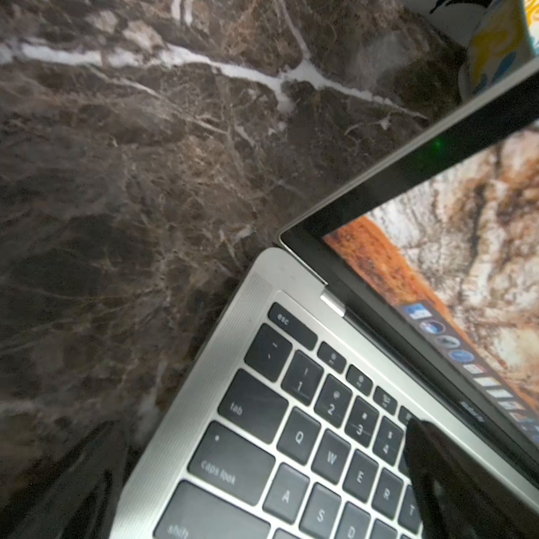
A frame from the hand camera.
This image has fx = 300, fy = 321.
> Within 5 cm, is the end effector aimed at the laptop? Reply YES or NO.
NO
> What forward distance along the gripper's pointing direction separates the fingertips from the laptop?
The approach depth from the fingertips to the laptop is about 2.8 cm.
